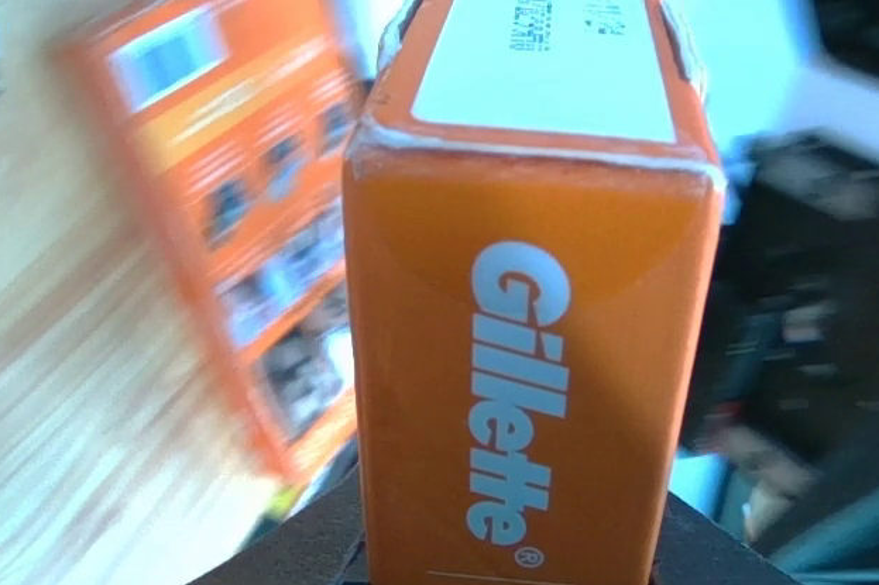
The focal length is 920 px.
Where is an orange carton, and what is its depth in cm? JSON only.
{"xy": [532, 179], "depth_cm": 6.0}
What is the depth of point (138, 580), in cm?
7.9
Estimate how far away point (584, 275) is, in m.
0.064
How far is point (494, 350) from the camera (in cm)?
6.7
